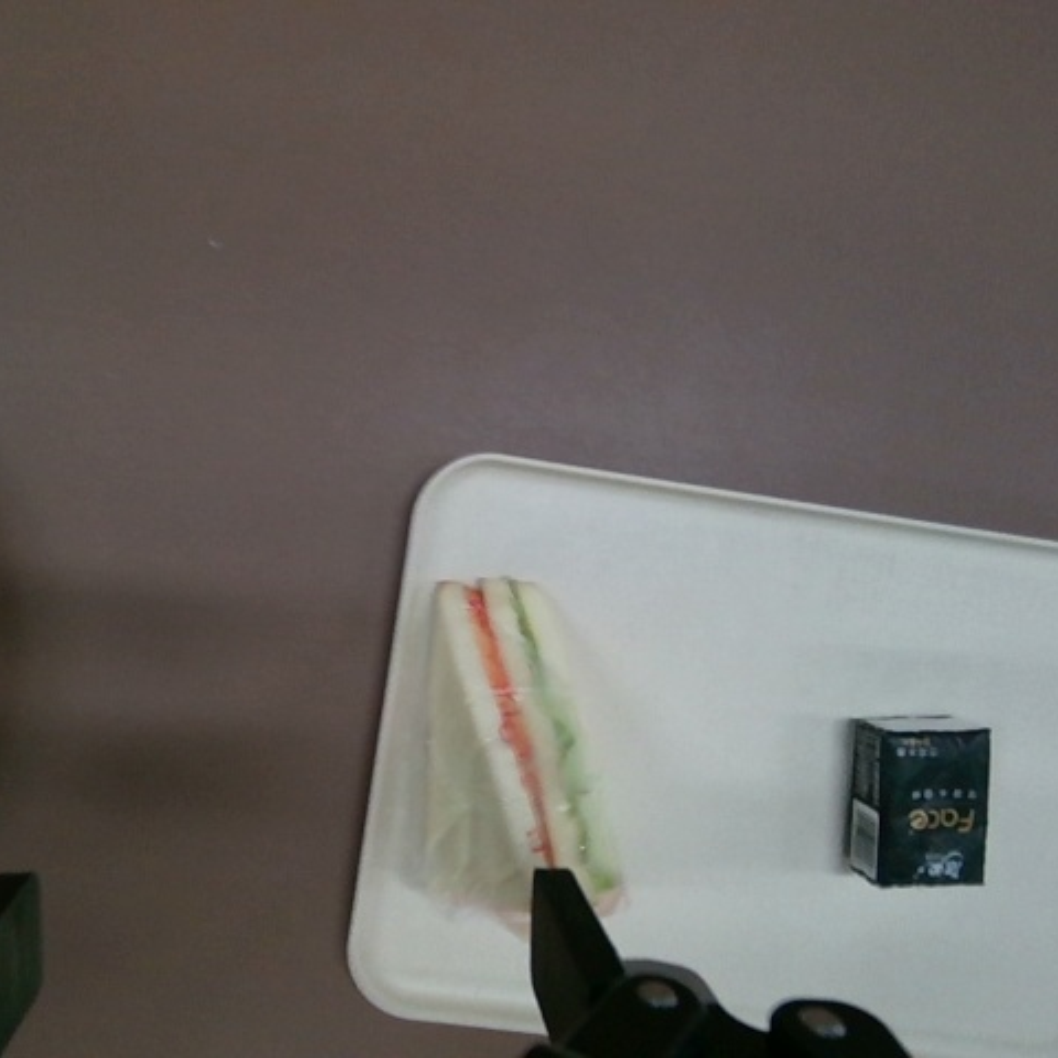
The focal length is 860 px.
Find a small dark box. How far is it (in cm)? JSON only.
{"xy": [918, 799], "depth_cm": 37.8}
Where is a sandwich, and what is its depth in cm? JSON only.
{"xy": [516, 746], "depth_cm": 34.0}
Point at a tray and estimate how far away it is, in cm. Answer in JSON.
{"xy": [754, 596], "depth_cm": 39.9}
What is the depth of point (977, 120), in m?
0.398
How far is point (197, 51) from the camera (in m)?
0.383
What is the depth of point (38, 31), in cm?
38.0
